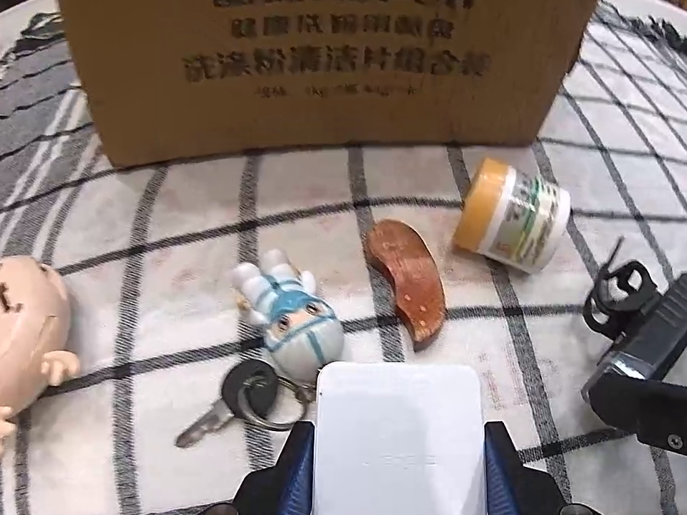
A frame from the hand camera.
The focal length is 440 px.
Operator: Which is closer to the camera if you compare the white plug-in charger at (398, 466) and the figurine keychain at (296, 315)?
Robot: the white plug-in charger
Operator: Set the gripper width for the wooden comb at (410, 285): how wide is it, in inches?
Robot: 0.8 in
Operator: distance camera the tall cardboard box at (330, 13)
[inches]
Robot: 5.5 in
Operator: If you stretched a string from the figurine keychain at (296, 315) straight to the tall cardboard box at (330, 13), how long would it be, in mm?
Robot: 117 mm
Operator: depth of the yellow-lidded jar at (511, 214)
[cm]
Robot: 16.0 cm
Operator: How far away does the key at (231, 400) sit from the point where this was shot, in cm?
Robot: 14.5 cm
